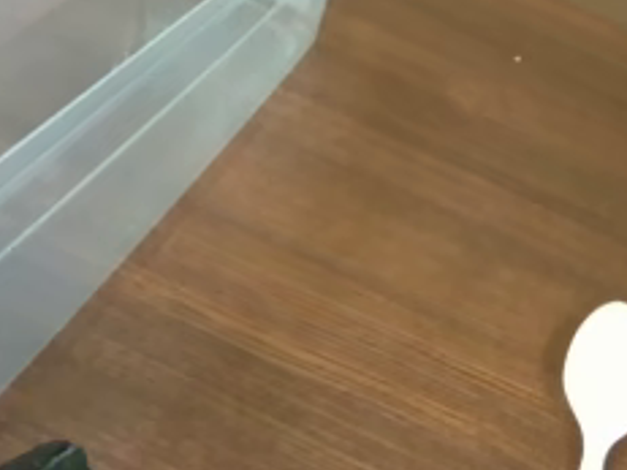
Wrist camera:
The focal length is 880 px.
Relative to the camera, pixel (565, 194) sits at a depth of 42.3 centimetres.
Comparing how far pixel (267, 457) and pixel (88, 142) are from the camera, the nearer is pixel (88, 142).
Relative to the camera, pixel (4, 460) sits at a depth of 27.5 centimetres.
